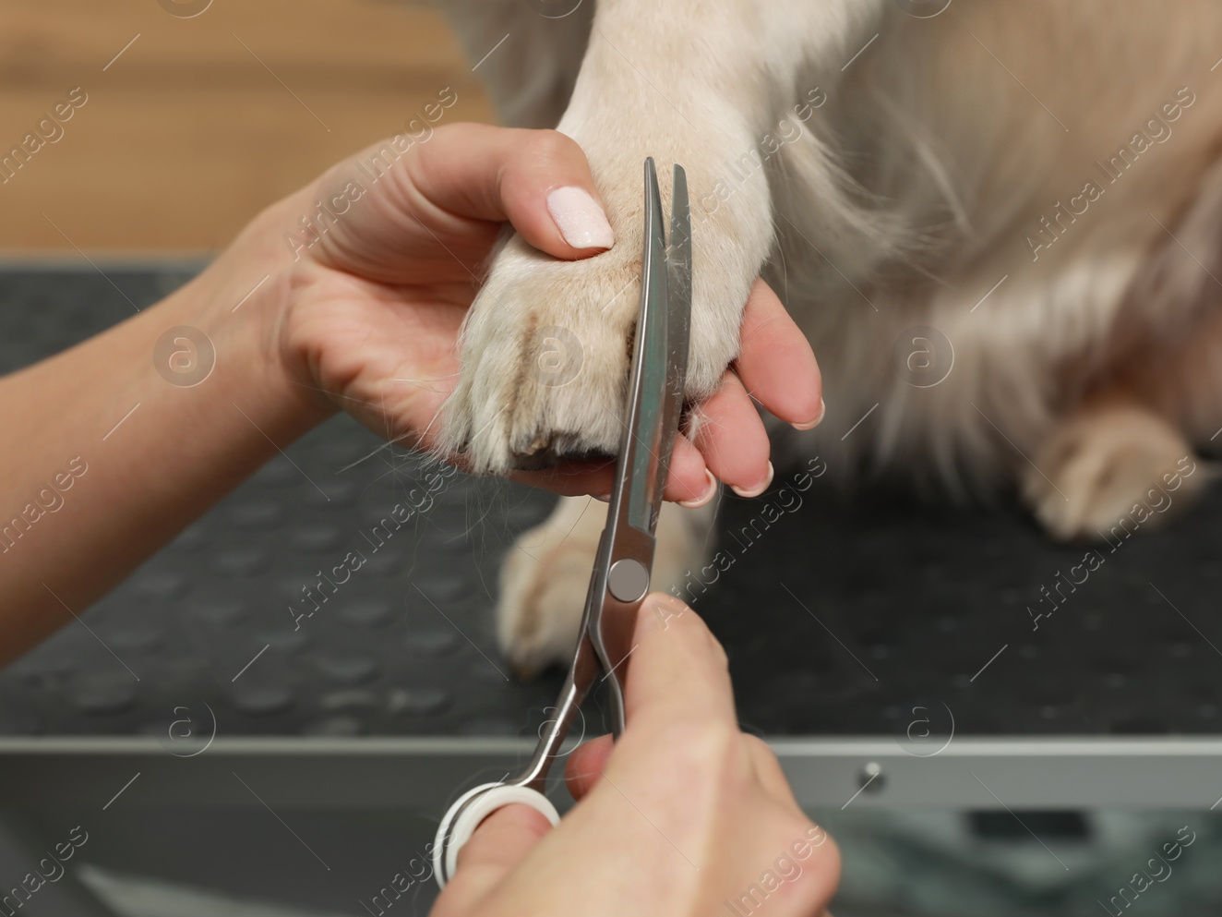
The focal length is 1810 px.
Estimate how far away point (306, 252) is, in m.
0.54
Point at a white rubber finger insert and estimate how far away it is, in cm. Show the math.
Location: (480, 812)
Edge pixels: (436, 862), (536, 790)
Span in pixels = √((536 - 436)² + (862 - 790)²) = 123 px
Real span ≈ 2.7 cm
Distance = focal length × real span / span in pixels = 1810 × 2.7 / 123 = 39.7 cm
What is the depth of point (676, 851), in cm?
35.4
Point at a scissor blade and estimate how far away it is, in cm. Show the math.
Location: (656, 363)
Edge pixels: (647, 531), (653, 162)
Span in pixels = √((653 - 647)² + (531 - 162)²) = 369 px
Real span ≈ 8.3 cm
Distance = focal length × real span / span in pixels = 1810 × 8.3 / 369 = 40.7 cm
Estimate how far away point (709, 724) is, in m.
0.37
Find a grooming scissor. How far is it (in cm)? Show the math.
Location: (624, 519)
Edge pixels: (447, 880), (683, 170)
Span in pixels = √((683 - 447)² + (880 - 170)²) = 748 px
Real span ≈ 16.6 cm
Distance = focal length × real span / span in pixels = 1810 × 16.6 / 748 = 40.2 cm
